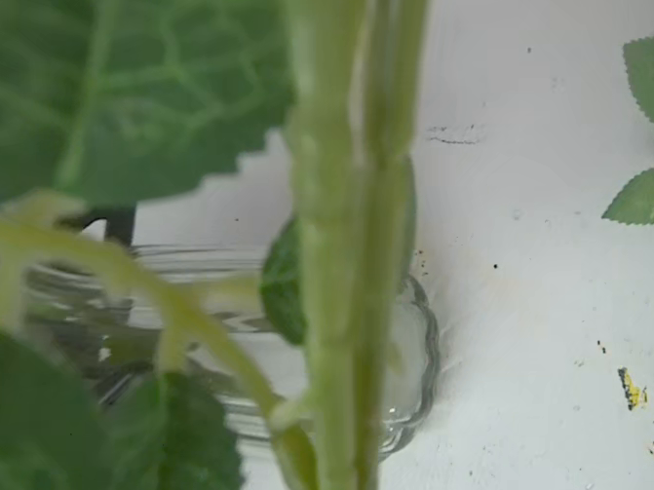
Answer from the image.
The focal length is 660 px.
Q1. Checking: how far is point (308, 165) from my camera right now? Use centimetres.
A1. 6.1 cm

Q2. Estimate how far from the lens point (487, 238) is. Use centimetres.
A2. 29.5 cm

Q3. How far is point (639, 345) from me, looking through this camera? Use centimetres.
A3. 25.0 cm

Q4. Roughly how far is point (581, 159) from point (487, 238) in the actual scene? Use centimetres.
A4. 4.9 cm

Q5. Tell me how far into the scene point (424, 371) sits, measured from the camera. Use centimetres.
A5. 30.5 cm

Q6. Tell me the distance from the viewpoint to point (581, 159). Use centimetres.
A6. 27.3 cm

